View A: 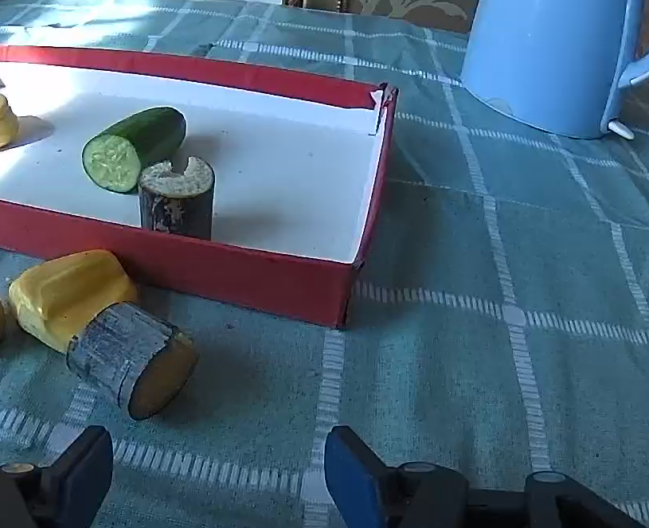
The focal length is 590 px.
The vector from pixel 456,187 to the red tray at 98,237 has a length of twenty-two centimetres.
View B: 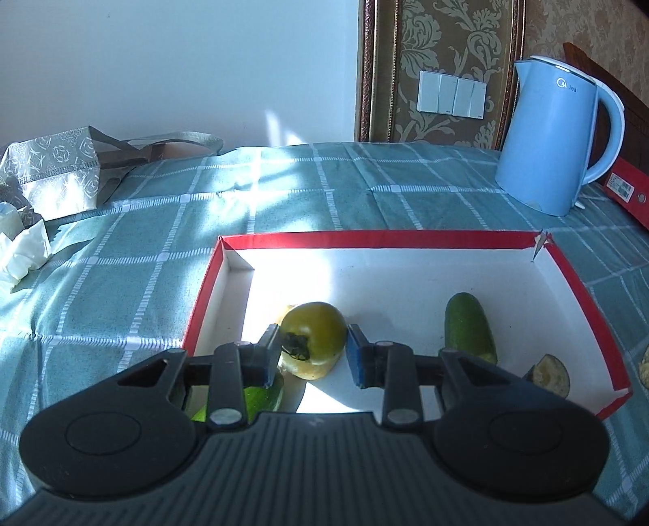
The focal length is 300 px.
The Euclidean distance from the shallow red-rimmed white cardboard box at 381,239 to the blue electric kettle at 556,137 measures thirty-three centimetres.
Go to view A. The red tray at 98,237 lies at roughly twenty-four centimetres from the camera.
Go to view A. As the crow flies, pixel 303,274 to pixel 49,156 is nineteen centimetres.
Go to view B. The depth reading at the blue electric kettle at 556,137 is thirty centimetres.
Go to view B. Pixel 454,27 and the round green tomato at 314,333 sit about sixty-five centimetres from each other.
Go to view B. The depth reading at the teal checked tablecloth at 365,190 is thirty-seven centimetres.
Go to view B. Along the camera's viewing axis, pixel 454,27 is forty-three centimetres out.
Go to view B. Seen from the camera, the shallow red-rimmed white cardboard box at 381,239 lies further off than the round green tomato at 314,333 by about eleven centimetres.
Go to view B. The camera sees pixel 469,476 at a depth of four centimetres.
